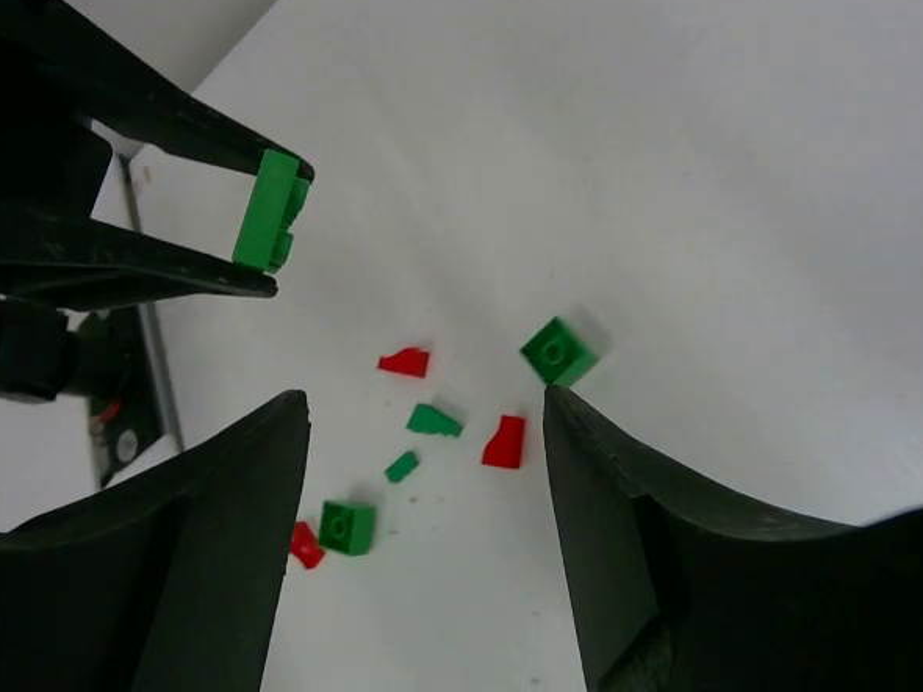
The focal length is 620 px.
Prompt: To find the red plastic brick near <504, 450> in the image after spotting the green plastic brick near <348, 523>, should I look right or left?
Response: right

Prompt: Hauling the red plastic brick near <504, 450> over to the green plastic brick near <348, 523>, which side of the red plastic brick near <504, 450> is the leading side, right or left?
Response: left

